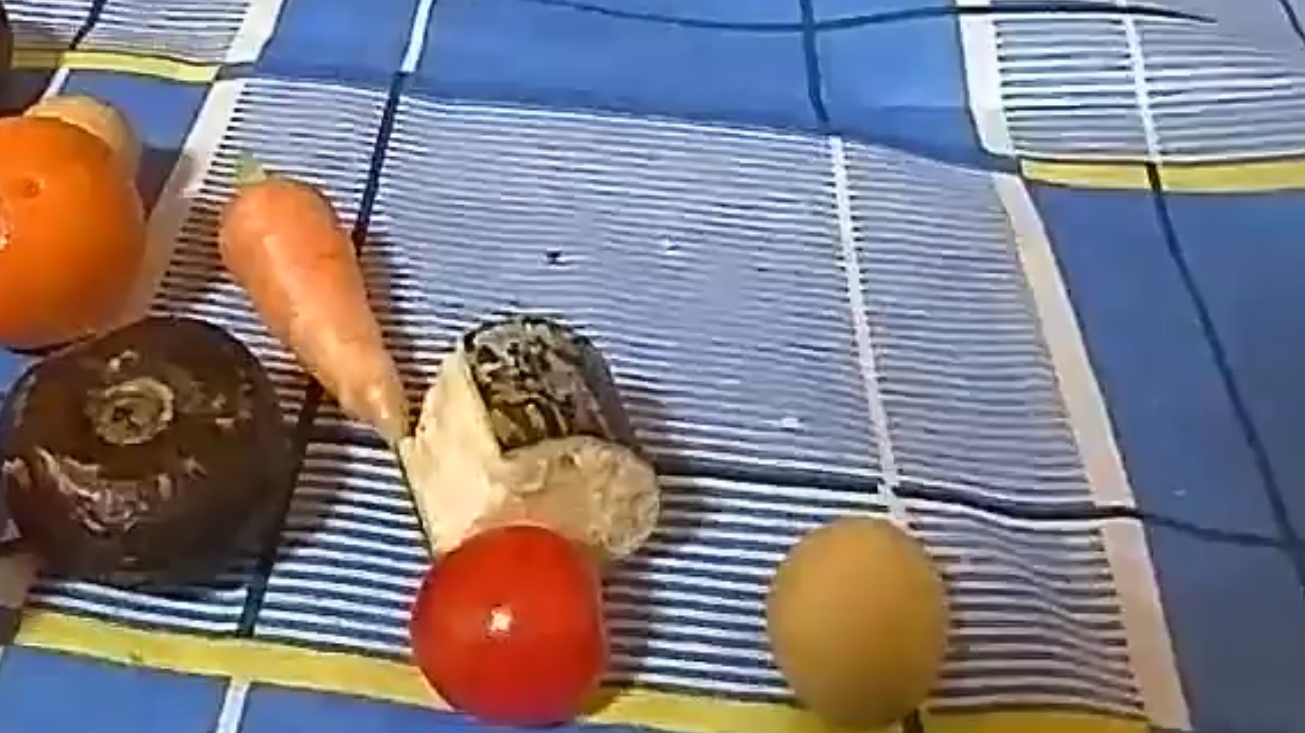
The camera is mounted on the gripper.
If y increases upward from the bottom of the image, is the y of the carrot minus the y of the red tomato at (506, 621) positive or negative? positive
If this camera image were flipped horizontally once, which side of the red tomato at (506, 621) would the carrot be on: left or right? right
Which side of the carrot, right or left, should a spoon go if it must sit between the carrot and the red tomato at (506, 621) in the picture? right
